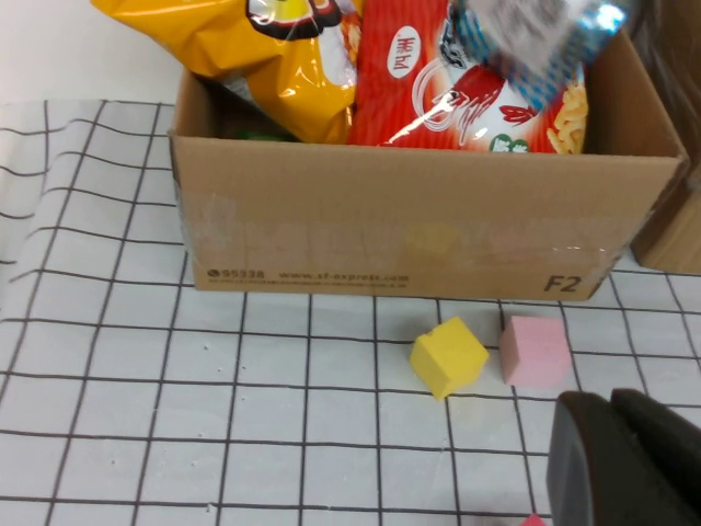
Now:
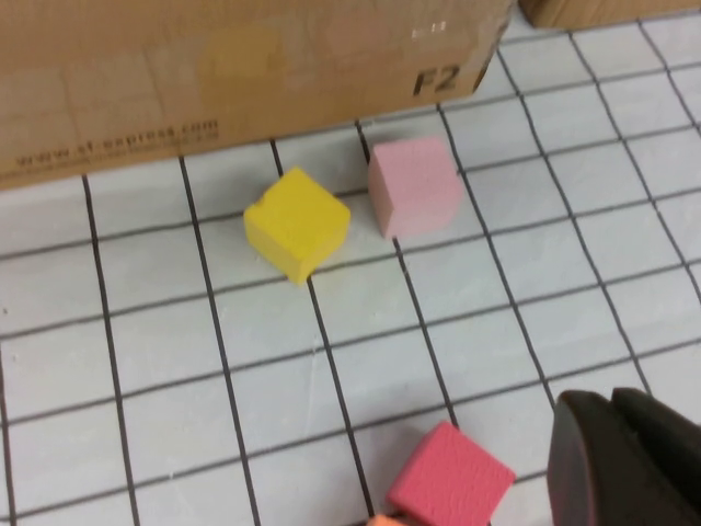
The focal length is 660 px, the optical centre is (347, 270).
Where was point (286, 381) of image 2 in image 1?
[419, 465]
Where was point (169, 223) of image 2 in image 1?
[358, 337]
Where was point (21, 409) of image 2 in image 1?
[240, 434]
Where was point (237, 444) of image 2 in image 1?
[377, 500]
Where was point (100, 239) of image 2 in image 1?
[312, 337]
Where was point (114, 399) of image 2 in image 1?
[301, 444]
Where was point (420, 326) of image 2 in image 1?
[522, 453]
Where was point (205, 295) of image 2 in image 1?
[373, 391]
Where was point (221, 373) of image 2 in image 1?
[374, 447]
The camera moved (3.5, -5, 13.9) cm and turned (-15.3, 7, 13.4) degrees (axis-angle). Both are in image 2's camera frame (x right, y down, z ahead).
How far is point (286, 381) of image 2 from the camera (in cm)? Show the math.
Same point in image 1: (419, 465)
Lens distortion: small
With the camera's turn undone = (419, 465) rotated by (15.3, -7, -13.4) degrees = (358, 272)
Parallax in y = 272 - 381 = -109 px
Pixels from centre = 272 - 270 = 2 px
Depth = (focal length * move down - pixels from centre * move ahead) / parallax = (660 * (-5) - 2 * 13.9) / (-109) = (-3300 - 27.8) / (-109) = -3327.8 / (-109) = 30.5 cm
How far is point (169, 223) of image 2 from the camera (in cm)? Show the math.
Same point in image 1: (358, 337)
Lens distortion: small
With the camera's turn undone = (358, 337) rotated by (15.3, -7, -13.4) degrees = (272, 166)
Parallax in x = 272 - 169 = 103 px
Pixels from centre = 272 - 347 = -75 px
Depth = (focal length * move right - pixels from centre * move ahead) / parallax = (660 * 3.5 - (-75) * 13.9) / 103 = (2310 - (-1042.5)) / 103 = 3352.5 / 103 = 32.5 cm
